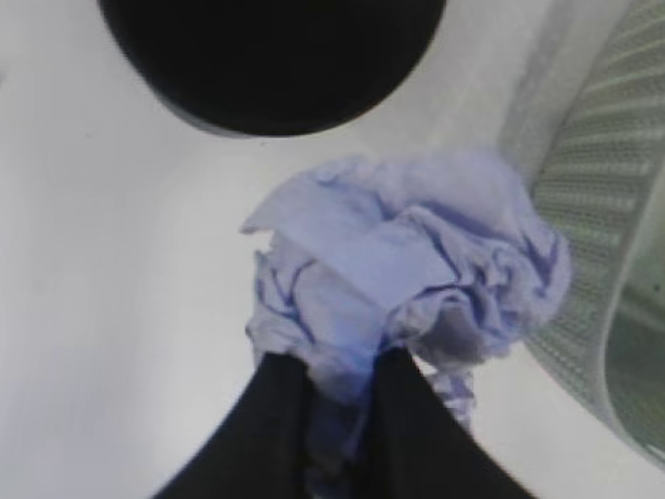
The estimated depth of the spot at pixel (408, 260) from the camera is 10.6 centimetres.
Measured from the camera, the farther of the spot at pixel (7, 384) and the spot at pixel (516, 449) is the spot at pixel (516, 449).
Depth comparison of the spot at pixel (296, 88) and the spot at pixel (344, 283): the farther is the spot at pixel (296, 88).
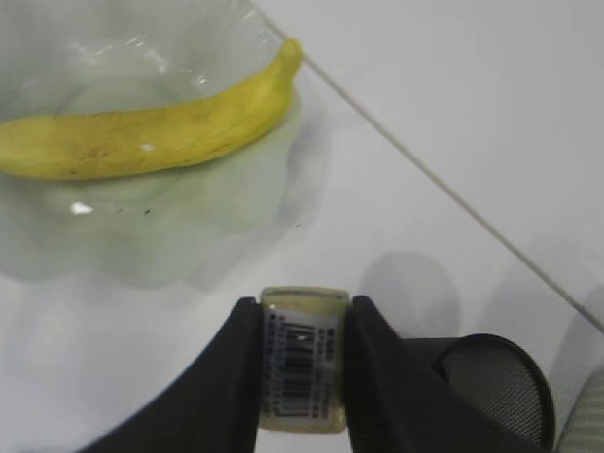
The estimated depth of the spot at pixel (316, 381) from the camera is 11.2 centimetres.
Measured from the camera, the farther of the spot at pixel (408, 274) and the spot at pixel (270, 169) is the spot at pixel (408, 274).
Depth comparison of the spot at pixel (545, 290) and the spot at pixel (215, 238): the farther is the spot at pixel (545, 290).
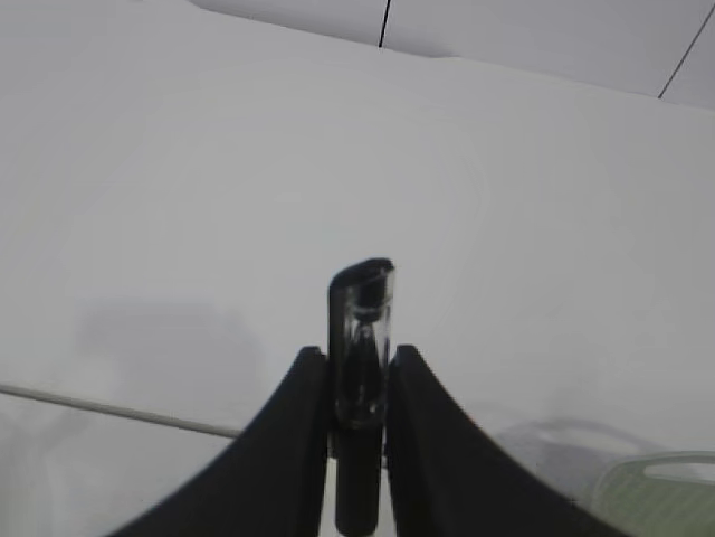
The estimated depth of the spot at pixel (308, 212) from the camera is 50.3 centimetres.
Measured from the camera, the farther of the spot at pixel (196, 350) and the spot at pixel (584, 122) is the spot at pixel (584, 122).
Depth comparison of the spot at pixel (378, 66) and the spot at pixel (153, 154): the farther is the spot at pixel (378, 66).
